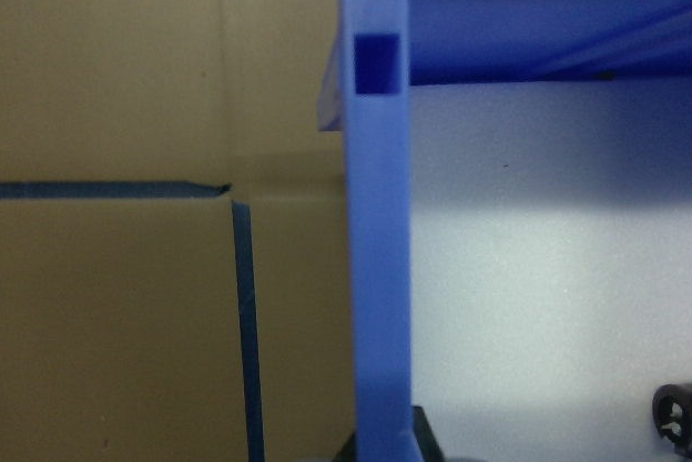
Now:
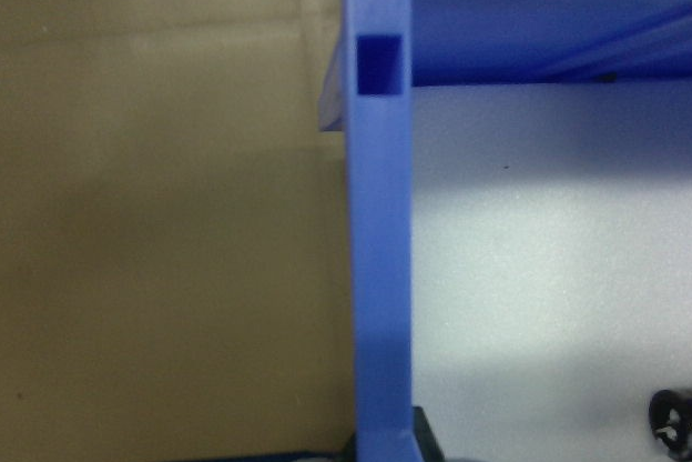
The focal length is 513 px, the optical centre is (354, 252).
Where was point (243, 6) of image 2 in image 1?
out of view
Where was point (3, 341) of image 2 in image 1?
out of view
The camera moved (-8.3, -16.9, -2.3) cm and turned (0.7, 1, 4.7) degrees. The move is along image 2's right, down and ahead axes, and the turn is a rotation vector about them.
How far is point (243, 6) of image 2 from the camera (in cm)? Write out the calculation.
Same point in image 1: out of view, so can't triangulate
Depth ≈ 27.3 cm
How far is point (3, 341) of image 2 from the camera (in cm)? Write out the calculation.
Same point in image 1: out of view, so can't triangulate
Depth ≈ 30.2 cm
